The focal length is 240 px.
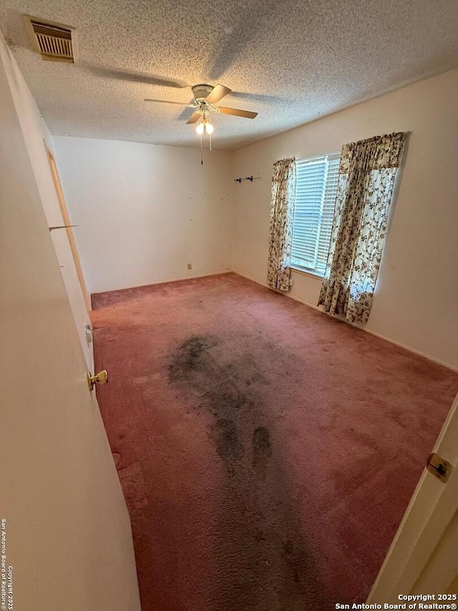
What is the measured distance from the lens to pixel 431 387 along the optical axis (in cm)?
201

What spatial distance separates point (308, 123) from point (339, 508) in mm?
3825

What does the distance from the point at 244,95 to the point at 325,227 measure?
175 cm

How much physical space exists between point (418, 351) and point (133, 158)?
4698 mm

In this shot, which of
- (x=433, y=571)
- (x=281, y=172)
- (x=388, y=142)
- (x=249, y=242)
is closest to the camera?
(x=433, y=571)

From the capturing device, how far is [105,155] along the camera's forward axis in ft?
12.2

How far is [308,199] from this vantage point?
11.1 ft

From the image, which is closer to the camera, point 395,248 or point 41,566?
point 41,566

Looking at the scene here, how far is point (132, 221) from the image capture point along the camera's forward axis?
4176mm

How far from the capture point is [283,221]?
144 inches

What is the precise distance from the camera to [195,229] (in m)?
4.76

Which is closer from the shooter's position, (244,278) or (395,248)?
(395,248)

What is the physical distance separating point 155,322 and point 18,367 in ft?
9.48

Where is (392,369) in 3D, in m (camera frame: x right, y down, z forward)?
(1.50, 0.59, 2.23)

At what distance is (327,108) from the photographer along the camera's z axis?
259 cm

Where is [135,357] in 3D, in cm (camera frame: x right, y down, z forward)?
(-94, 52, 245)

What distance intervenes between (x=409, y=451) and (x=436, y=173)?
222 cm

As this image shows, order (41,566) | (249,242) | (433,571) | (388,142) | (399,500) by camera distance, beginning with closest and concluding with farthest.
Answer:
(41,566)
(433,571)
(399,500)
(388,142)
(249,242)

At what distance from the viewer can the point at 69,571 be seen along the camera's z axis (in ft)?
1.28

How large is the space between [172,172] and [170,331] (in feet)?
9.74

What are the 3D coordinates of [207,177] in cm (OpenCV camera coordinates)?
(-40, -240, 458)

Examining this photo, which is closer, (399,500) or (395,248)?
(399,500)

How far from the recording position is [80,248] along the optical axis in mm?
3910
